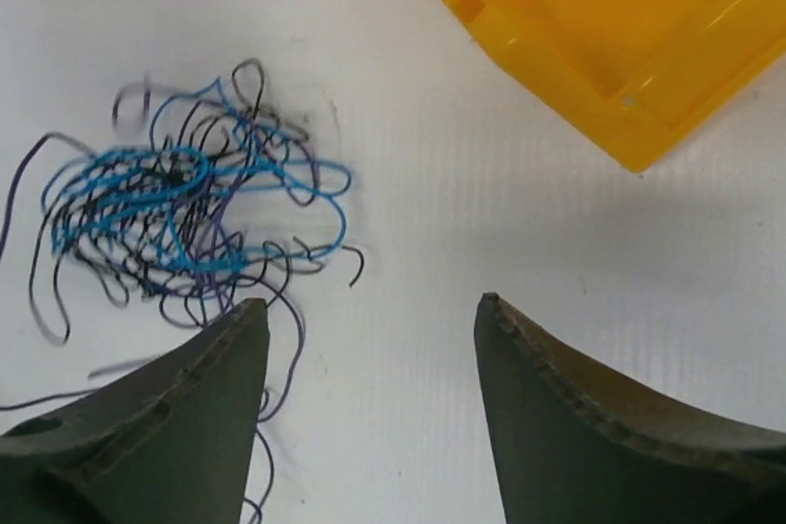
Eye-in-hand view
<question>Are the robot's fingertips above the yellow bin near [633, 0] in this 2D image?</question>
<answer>no</answer>
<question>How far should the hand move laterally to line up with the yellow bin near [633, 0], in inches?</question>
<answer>3.6 in to the right</answer>
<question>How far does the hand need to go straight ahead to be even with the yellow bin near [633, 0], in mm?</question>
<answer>105 mm</answer>
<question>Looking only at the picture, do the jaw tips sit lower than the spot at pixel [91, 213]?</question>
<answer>yes</answer>
